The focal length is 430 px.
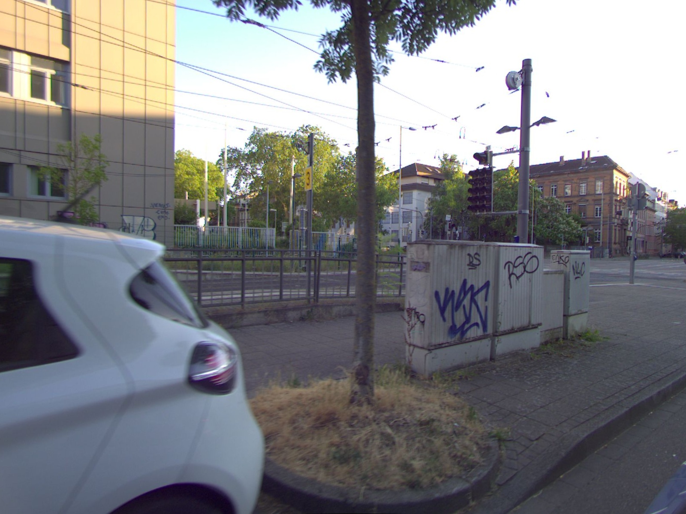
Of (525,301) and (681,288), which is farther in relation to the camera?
(681,288)

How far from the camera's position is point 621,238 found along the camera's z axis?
7717 cm

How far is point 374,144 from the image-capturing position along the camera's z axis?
3.32m

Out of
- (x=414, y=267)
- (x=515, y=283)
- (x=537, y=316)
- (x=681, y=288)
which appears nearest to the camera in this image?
(x=414, y=267)

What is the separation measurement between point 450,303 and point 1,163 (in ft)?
79.7

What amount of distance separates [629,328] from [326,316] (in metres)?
5.44

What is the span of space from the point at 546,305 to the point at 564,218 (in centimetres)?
6774

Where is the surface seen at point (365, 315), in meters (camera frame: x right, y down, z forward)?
(0.44, 1.06, 8.03)

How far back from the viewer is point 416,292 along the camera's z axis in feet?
14.9

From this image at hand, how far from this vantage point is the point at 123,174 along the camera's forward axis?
23.7m

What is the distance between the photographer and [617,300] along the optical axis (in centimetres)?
1117

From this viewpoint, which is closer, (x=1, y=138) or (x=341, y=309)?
(x=341, y=309)

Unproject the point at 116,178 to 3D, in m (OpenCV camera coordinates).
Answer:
(-12.29, -4.12, 23.52)

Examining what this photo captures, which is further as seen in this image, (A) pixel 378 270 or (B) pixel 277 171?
(B) pixel 277 171

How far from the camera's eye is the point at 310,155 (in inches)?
302

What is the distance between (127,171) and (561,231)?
57.7m

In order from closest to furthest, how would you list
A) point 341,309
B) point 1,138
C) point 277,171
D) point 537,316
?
point 537,316 < point 341,309 < point 1,138 < point 277,171

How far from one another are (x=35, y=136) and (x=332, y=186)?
129 feet

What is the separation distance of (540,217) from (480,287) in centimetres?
6762

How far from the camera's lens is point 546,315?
612 centimetres

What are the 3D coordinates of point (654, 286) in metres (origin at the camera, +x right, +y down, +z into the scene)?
(11.28, 1.05, 15.10)

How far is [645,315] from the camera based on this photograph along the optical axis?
29.3 ft

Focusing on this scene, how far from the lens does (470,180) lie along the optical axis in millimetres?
13291
